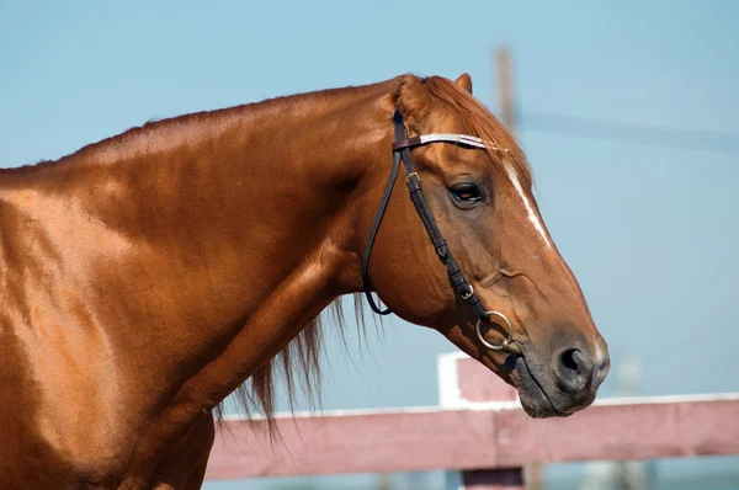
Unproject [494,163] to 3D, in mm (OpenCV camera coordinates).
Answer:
(370, -242, 6207)

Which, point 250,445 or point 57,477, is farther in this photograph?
point 250,445

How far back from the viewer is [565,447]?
920 centimetres

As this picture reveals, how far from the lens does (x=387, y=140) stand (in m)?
6.39

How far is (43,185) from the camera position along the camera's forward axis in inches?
263

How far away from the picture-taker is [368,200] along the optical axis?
6.40m

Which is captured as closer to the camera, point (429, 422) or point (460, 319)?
point (460, 319)

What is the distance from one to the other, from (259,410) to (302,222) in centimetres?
134

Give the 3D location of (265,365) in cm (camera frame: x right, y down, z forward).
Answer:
(-36, 41, 717)

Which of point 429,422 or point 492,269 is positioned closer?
point 492,269

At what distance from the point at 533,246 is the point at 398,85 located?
0.79m

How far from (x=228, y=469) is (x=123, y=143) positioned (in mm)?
2681

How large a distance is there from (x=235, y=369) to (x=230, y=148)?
0.70 meters

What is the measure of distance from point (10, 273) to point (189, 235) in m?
0.56

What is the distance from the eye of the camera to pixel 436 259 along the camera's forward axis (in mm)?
6191

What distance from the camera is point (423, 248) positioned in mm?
6230

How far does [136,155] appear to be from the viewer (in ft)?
22.1

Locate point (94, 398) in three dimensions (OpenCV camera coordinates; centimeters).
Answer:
(-81, 45, 616)

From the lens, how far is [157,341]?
6422 mm

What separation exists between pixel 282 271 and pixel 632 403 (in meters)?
3.15

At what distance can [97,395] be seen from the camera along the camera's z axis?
6172 millimetres
